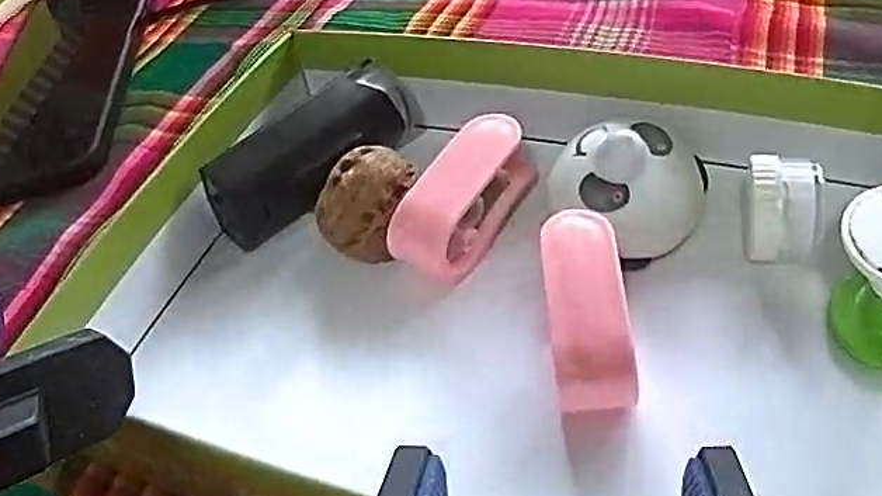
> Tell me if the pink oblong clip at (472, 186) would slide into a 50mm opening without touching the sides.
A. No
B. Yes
B
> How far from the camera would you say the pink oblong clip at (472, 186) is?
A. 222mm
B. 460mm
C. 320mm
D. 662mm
A
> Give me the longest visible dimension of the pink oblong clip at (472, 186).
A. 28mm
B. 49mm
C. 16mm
B
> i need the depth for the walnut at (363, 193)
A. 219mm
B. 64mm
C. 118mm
A
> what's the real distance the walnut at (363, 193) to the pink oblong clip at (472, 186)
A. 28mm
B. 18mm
A
